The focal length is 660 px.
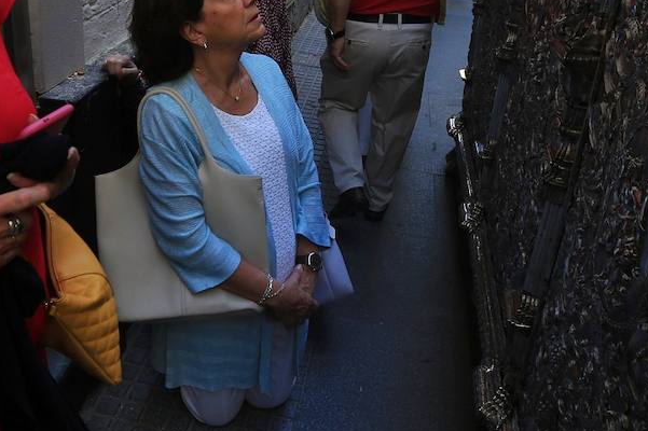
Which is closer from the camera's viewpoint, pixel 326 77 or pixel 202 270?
pixel 202 270

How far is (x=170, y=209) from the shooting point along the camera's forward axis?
2.03m

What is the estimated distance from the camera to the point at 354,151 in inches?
160

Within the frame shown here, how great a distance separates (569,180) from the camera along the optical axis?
6.51 feet

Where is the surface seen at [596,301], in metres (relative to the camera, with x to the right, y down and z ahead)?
(0.61, 0.18, 1.61)

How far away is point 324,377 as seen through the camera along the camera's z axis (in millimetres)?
2978

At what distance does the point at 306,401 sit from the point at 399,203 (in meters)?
1.87

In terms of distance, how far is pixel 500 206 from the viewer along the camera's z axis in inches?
117

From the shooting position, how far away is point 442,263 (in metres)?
3.86

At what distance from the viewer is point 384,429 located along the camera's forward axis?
9.13 feet

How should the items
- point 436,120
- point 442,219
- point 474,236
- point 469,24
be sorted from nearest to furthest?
1. point 474,236
2. point 442,219
3. point 436,120
4. point 469,24

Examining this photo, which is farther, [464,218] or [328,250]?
[464,218]

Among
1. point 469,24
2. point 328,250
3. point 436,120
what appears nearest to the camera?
point 328,250

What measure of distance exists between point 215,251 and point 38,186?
973 mm

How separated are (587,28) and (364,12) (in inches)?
77.9

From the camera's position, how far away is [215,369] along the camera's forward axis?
249 centimetres

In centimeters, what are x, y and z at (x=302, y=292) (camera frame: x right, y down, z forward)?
(-8, 25, 232)

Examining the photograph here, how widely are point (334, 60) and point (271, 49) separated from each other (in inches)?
26.7

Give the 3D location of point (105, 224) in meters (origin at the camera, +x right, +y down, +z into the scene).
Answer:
(-0.72, 0.03, 2.11)

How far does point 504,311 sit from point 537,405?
658 mm

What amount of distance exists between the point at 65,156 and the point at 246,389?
165 cm

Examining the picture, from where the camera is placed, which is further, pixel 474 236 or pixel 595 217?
pixel 474 236

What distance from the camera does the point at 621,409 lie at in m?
1.41
